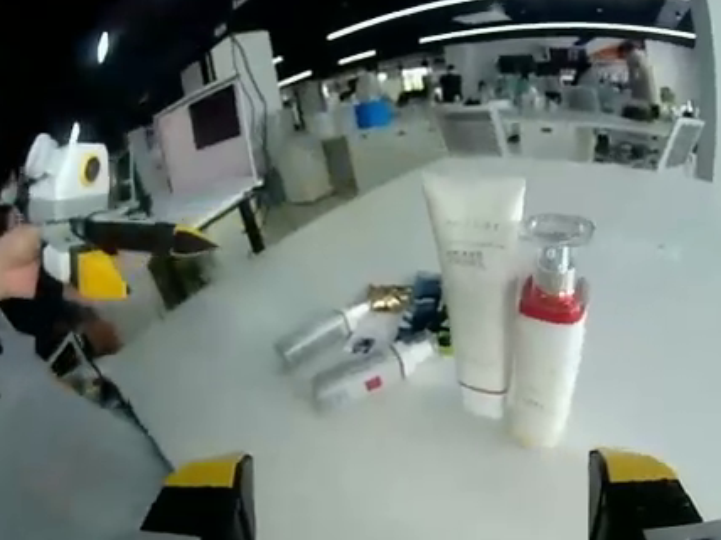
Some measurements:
<question>Give the depth of point x=433, y=285 relative to the camera. Tell me briefly.</question>
<answer>It's roughly 45.5 cm from the lens.</answer>
<question>Point x=560, y=434 vs point x=593, y=49: is the first one nearer the camera?</question>
<answer>Yes.</answer>
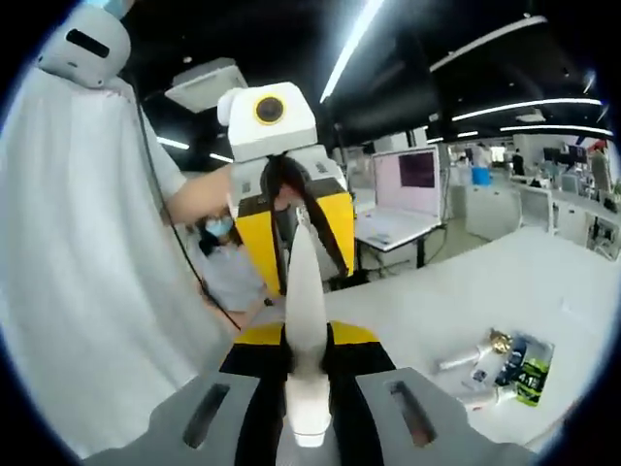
<question>Give the depth of point x=315, y=86 relative to the camera. Tell me briefly.</question>
<answer>It's roughly 287.3 cm from the lens.</answer>
<question>Point x=447, y=119 vs point x=305, y=250: is the first one nearer the camera?</question>
<answer>No.</answer>
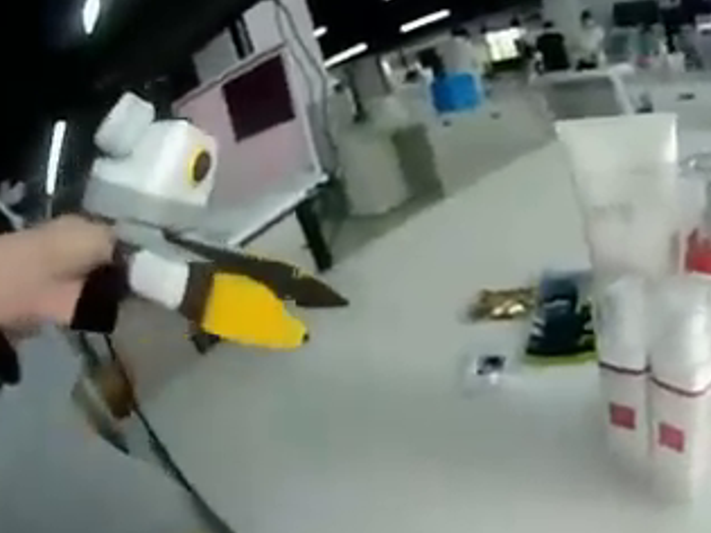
<question>Give the depth of point x=89, y=181 relative to the camera. Tell me briefly.</question>
<answer>It's roughly 26.6 cm from the lens.</answer>
<question>Point x=384, y=247 vs point x=445, y=120: is the first one nearer the camera?</question>
<answer>Yes.</answer>
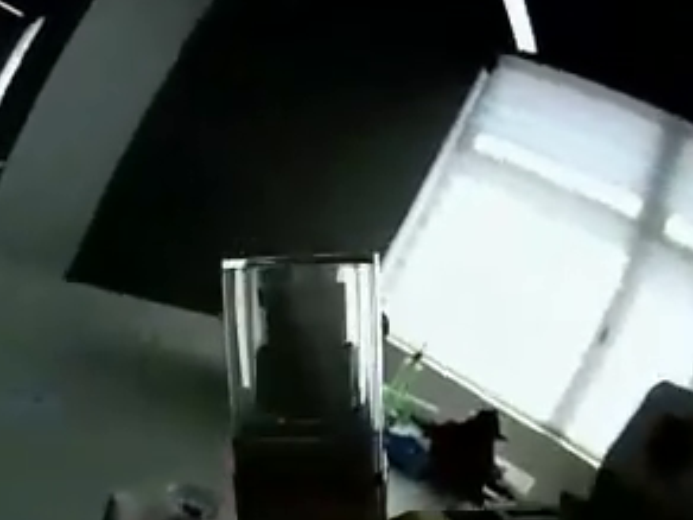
<question>Give the depth of point x=563, y=243 relative to the camera. Tell me briefly.</question>
<answer>It's roughly 242.2 cm from the lens.</answer>
<question>Point x=126, y=58 vs point x=179, y=369: is the first one nearer the camera?</question>
<answer>No.</answer>
